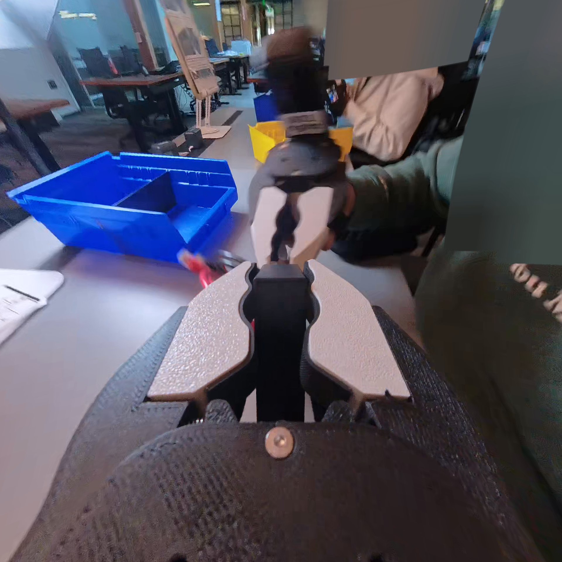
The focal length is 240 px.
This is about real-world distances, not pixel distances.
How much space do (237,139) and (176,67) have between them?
311.5 centimetres

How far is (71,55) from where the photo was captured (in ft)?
13.290

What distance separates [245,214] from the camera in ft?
1.694

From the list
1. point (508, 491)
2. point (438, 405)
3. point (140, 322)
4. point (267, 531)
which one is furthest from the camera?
point (140, 322)

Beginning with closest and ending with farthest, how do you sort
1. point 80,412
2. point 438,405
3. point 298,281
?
point 438,405 < point 298,281 < point 80,412

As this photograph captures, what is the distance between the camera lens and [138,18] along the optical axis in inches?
140.06

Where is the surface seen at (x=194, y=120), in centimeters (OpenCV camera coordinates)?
(-158.6, -294.9, 433.8)

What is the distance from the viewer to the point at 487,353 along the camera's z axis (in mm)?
228

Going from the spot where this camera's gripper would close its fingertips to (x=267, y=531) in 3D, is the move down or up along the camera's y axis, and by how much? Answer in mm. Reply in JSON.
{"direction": "down", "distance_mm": 50}

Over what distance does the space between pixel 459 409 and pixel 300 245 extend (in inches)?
5.74

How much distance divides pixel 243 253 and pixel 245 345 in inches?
13.99

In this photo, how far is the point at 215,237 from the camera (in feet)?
1.497

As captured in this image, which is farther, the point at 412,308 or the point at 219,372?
the point at 412,308

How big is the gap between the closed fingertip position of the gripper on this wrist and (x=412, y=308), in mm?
267

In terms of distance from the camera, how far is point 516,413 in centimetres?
19.8

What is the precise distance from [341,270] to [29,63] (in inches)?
253.22

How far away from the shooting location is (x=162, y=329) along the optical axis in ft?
0.270

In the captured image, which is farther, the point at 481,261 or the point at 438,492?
the point at 481,261

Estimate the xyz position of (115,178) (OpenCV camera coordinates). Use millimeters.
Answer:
(-371, -229, 529)

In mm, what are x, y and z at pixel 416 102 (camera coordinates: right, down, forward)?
(481, -634, 838)

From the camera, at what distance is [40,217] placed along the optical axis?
1.283 feet

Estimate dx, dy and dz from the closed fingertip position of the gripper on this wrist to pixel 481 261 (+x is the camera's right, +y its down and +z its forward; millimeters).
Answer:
(211, -12, 104)

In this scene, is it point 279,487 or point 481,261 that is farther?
point 481,261

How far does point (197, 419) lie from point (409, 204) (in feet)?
1.325

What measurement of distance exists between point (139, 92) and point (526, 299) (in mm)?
4286

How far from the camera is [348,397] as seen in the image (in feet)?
0.210

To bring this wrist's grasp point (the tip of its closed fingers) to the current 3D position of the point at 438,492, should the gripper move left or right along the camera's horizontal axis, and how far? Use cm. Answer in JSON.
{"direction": "right", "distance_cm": 2.9}
